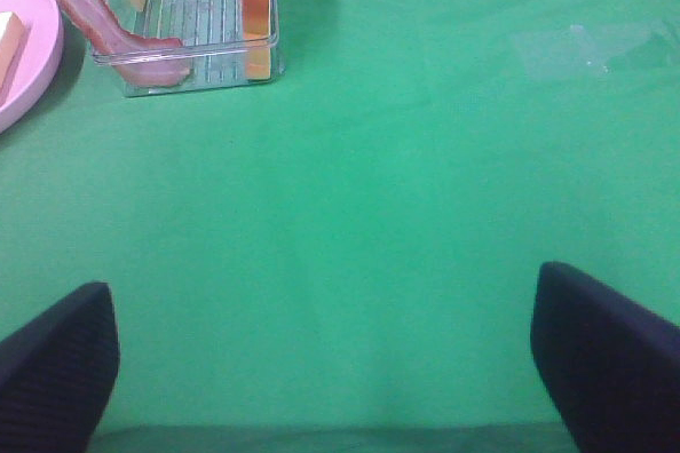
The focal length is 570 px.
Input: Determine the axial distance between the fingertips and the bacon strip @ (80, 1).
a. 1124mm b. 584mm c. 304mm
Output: c
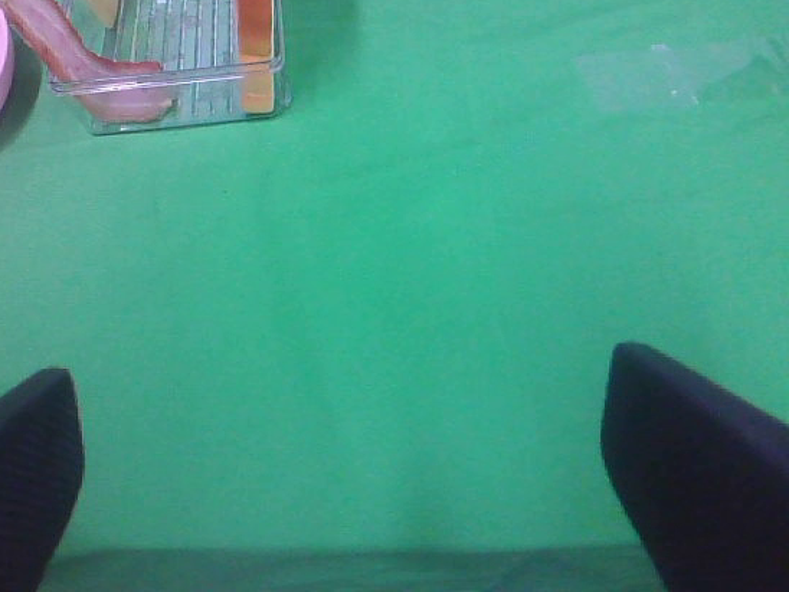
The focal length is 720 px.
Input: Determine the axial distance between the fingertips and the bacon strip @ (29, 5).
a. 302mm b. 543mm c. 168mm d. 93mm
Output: a
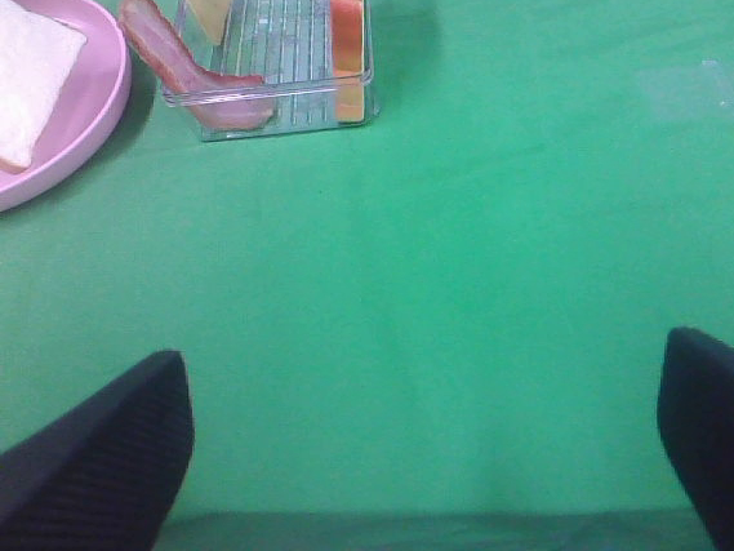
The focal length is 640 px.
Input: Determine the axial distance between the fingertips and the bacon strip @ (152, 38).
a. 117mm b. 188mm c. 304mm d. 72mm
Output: c
